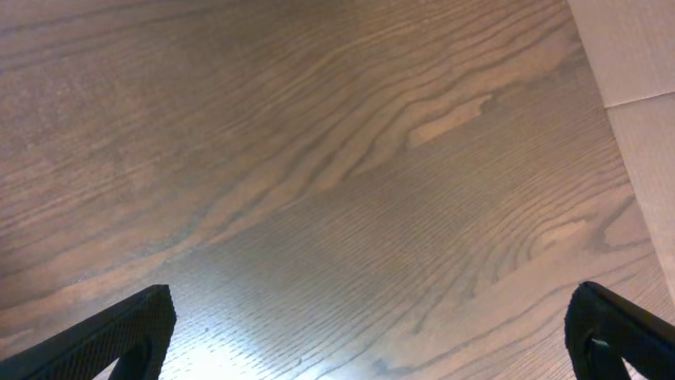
camera depth of point [641, 38]	38 cm
true distance point [416, 59] to point [401, 223]	17 cm
closest to lens, point [56, 93] or point [401, 223]	point [56, 93]
distance camera to point [366, 306]	35 cm
distant one of point [546, 236], point [304, 111]	point [546, 236]
distance point [546, 236] to point [641, 38]	25 cm
straight-line distance point [56, 93] to point [366, 306]	33 cm
